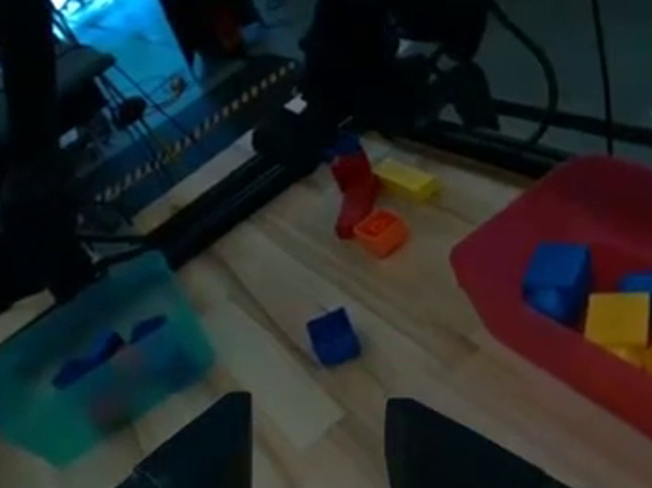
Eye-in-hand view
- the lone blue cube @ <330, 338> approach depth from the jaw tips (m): 0.33
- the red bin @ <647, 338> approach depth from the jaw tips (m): 0.21
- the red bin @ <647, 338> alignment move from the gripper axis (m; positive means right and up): (+0.19, -0.07)
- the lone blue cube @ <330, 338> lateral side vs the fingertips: right
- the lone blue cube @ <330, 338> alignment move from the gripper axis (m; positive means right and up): (+0.04, -0.12)
